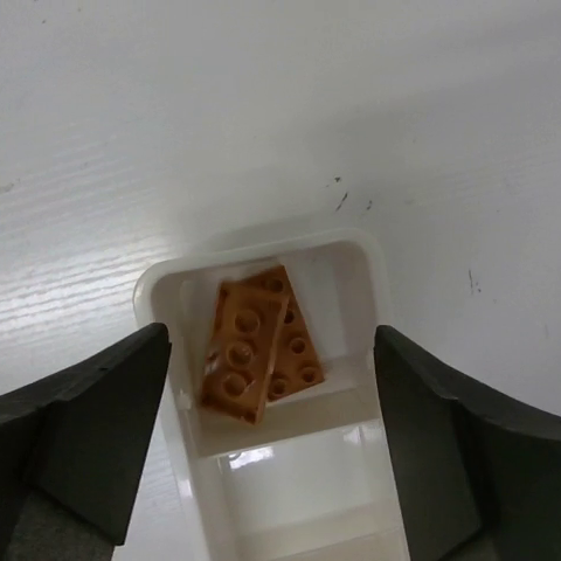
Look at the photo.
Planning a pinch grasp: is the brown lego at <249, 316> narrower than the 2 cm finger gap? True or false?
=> False
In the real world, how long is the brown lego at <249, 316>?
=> Around 6.2 cm
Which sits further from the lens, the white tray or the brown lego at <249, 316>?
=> The white tray
